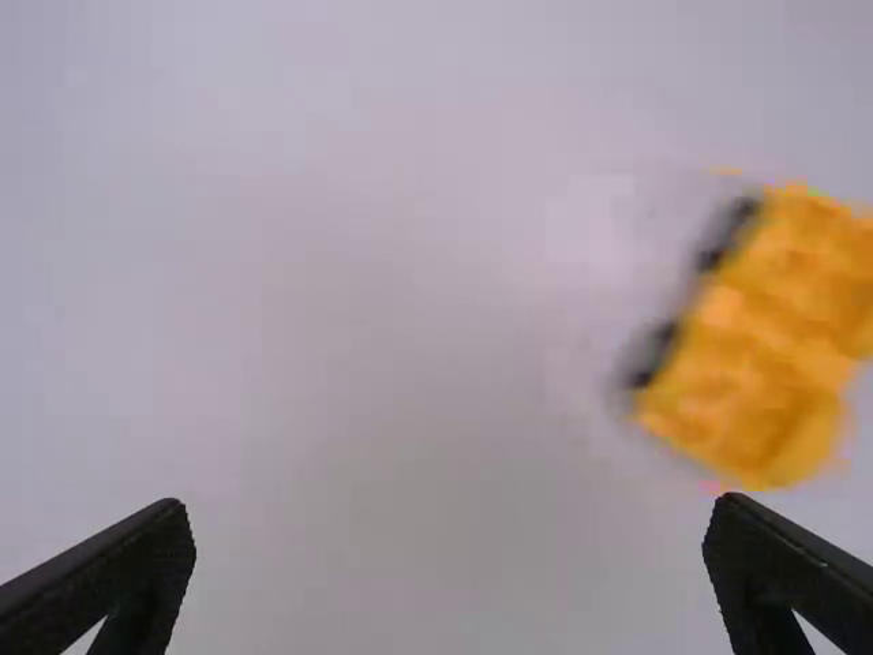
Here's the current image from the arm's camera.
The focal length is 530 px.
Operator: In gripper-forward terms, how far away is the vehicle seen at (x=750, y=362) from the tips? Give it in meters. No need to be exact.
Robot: 0.08 m
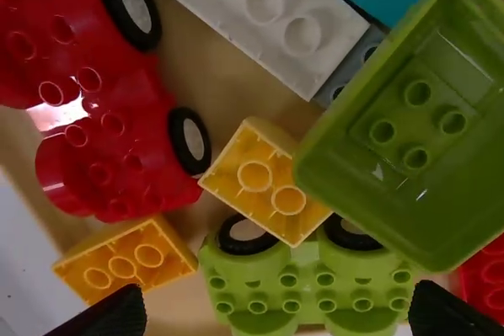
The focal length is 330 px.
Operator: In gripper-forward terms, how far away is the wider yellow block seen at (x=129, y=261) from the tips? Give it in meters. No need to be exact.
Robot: 0.05 m
